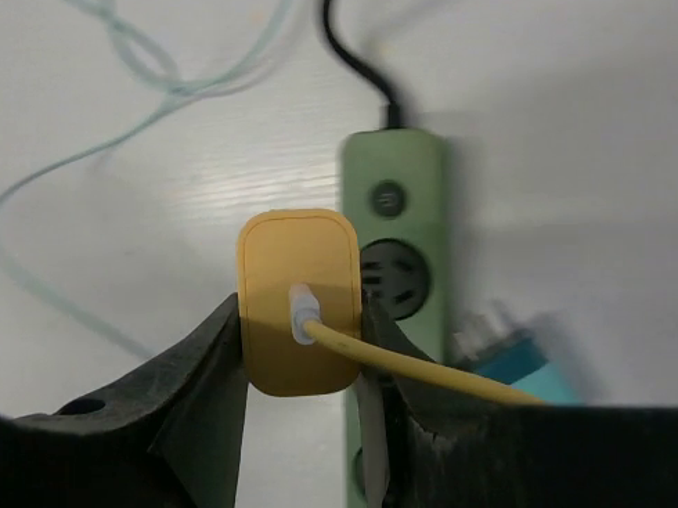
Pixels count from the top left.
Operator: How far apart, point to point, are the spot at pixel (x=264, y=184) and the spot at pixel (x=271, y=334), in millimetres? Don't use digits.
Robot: one hundred eighty-six millimetres
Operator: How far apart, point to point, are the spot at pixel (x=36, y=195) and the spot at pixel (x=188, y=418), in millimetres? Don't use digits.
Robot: three hundred twenty-five millimetres
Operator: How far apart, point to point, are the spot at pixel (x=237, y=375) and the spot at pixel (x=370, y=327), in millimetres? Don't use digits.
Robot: thirty-nine millimetres
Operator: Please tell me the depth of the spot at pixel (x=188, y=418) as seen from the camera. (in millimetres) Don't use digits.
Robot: seventy millimetres
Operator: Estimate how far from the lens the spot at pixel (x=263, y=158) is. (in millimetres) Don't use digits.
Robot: two hundred eighty-eight millimetres
